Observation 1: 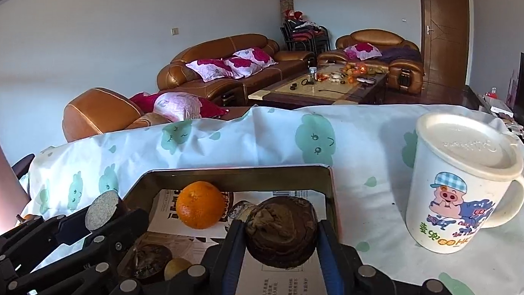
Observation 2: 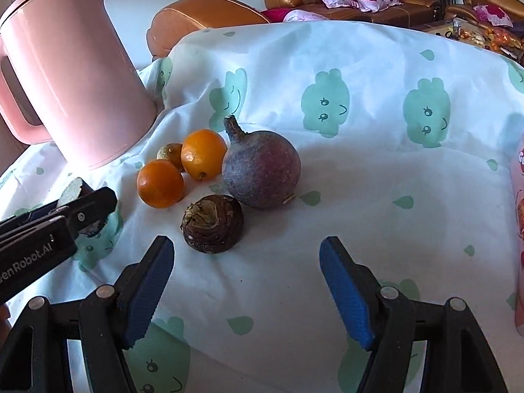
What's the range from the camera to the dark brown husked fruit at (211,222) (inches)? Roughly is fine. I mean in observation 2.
6 inches.
